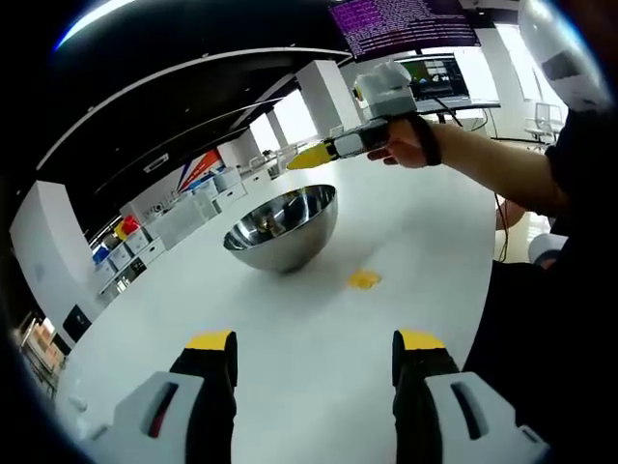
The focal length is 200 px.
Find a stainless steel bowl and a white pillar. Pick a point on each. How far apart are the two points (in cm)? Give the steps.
Stainless steel bowl: at (303, 213), depth: about 38.6 cm
White pillar: at (326, 96), depth: about 349.2 cm
Difference in the image plane: about 281.3 cm
Depth difference = 349.2 - 38.6 = 310.6 cm
Distance = sqrt(difference in the image plane^2 + depth difference^2) = sqrt(281.3^2 + 310.6^2) = 419.0 cm
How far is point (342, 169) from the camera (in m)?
0.840
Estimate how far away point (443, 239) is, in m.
0.255
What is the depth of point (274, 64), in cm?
287.6
